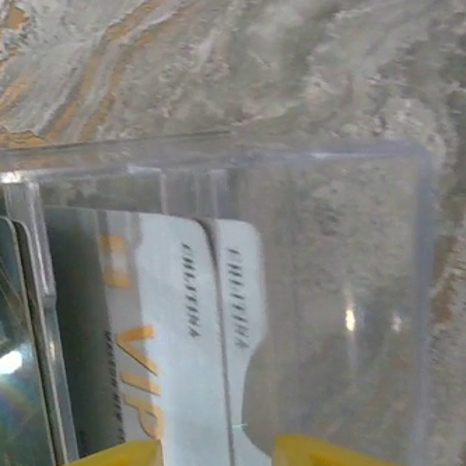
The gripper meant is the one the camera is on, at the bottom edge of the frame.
To point right at the pale card @ (178,372), I need to shift 0.7 cm left and 0.5 cm up.
The remaining forward travel before the fingers are even with the tray @ (354,274) is 7.0 cm.
To bring the tool in line with the tray @ (354,274), nudge it right.
